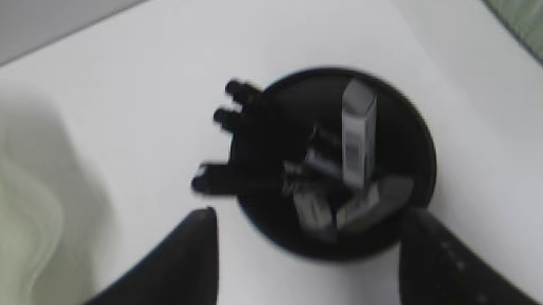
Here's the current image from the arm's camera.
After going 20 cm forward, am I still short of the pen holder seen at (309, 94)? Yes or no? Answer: no
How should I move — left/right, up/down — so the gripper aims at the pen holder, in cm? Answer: right: 0.2 cm / up: 0.8 cm
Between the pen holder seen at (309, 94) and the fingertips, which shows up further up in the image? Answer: the pen holder seen at (309, 94)
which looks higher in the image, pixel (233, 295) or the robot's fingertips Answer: the robot's fingertips
